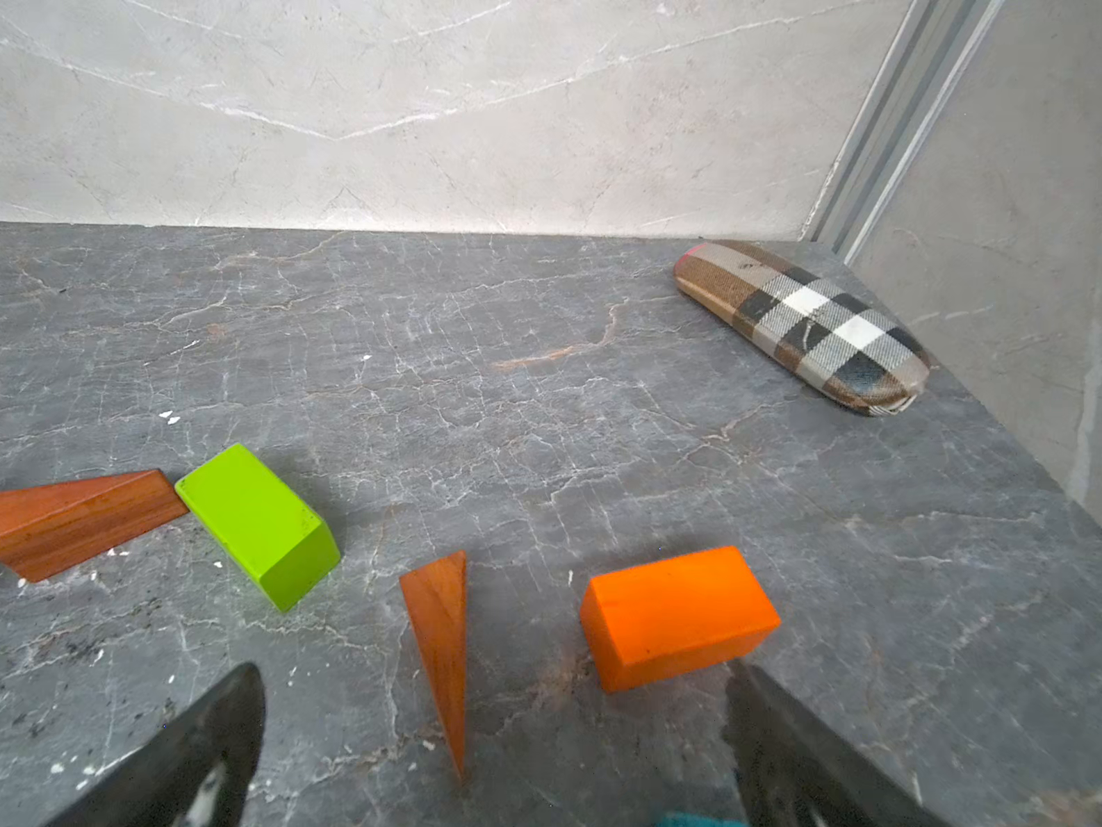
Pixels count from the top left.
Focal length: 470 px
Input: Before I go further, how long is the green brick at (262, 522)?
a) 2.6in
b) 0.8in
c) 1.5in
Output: a
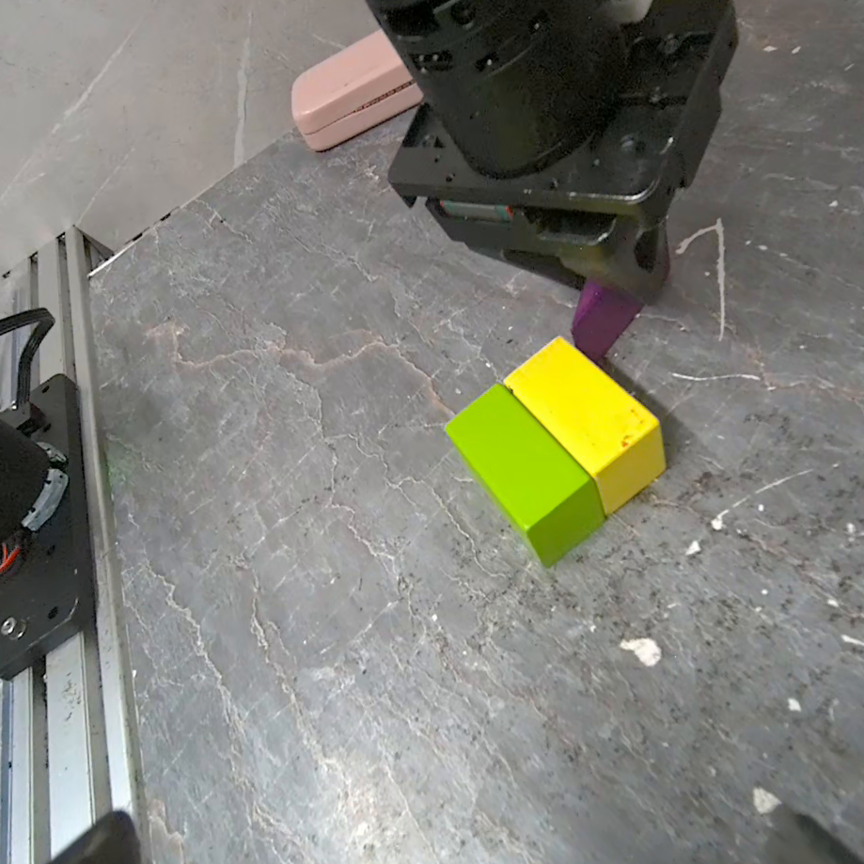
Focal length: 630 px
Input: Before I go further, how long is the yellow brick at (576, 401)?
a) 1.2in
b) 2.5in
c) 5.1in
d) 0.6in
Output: b
